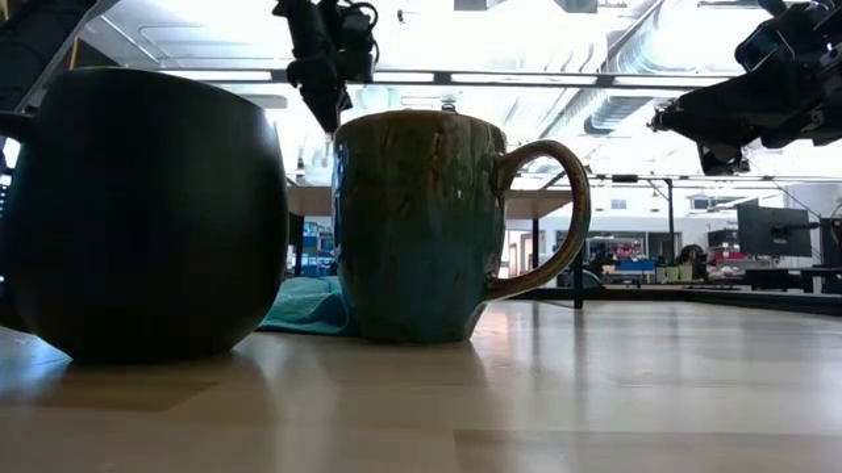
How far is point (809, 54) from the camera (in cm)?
36.3
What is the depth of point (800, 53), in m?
0.365
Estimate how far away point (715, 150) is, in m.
0.408
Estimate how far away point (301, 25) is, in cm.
62.3
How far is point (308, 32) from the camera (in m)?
0.624
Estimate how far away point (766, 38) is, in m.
0.388
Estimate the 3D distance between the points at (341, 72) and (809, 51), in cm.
54.3
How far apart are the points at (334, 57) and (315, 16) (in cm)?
6.8
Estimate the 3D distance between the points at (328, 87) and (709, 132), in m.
0.475
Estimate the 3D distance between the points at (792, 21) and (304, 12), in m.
0.568
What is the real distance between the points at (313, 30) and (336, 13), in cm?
6.3
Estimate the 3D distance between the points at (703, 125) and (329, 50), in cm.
48.8
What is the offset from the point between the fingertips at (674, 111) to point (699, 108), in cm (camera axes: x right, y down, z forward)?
0.8, 0.4, -2.1
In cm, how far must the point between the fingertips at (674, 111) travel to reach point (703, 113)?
2.4
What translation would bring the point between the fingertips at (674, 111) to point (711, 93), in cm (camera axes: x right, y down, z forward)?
1.8, -0.8, -2.2
